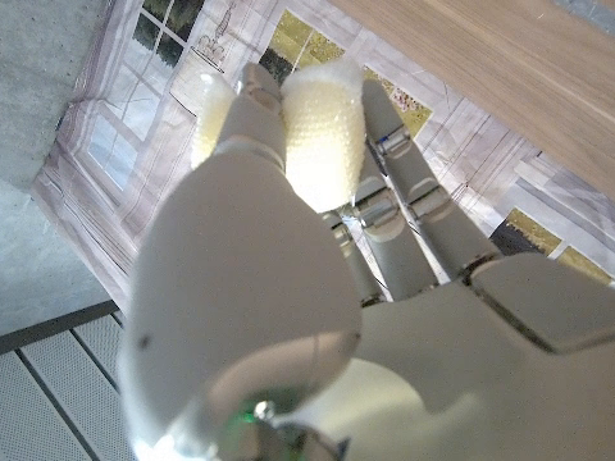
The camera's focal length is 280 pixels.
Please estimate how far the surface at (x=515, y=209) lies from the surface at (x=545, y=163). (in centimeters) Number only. 7.4
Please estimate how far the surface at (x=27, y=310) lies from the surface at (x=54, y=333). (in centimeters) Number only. 15.3
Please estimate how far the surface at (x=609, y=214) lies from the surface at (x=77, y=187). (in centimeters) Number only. 118.0
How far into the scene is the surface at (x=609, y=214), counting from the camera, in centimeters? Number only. 41.0
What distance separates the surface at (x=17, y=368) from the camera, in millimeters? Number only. 1152
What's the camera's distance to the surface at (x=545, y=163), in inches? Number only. 17.0
